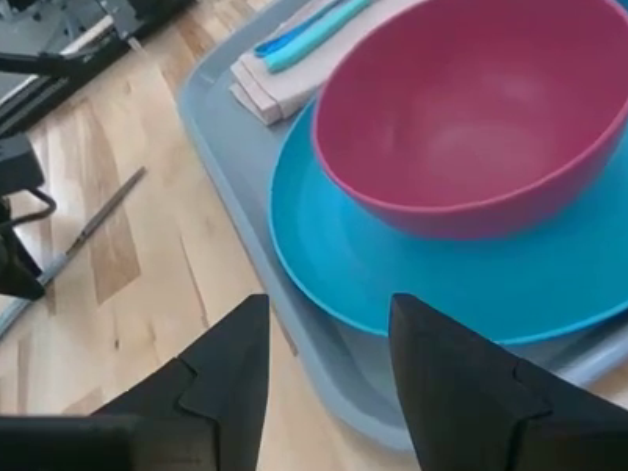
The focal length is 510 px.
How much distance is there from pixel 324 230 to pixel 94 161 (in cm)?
34.1

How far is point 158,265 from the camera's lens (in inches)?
15.64

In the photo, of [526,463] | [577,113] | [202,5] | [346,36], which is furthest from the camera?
[202,5]

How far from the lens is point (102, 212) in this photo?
0.472 meters

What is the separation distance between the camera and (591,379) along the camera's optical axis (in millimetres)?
214

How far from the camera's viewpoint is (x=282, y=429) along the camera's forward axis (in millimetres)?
275

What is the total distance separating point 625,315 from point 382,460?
0.127 m

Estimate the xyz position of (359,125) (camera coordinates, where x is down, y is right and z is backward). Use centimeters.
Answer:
(-6.3, 2.5, -29.3)

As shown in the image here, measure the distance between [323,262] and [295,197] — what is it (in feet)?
0.174

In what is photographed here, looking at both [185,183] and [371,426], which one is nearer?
[371,426]

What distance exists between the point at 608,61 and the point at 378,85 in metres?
0.115

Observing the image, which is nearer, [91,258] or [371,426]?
[371,426]

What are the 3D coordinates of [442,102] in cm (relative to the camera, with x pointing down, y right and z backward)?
(-8.0, 7.6, -30.8)

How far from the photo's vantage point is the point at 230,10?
59.7cm

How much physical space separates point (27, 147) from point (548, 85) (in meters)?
0.378

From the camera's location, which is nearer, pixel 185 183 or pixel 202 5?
pixel 185 183

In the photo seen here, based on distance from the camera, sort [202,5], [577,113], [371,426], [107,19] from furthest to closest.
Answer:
[107,19] → [202,5] → [577,113] → [371,426]

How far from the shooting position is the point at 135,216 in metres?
0.448

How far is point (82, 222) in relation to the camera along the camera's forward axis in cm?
48.3

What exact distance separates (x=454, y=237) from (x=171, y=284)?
229 mm

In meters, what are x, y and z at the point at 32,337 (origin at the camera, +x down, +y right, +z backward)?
(0.087, -0.242, -0.418)

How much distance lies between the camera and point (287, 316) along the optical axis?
0.287 m

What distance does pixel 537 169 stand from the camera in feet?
0.902
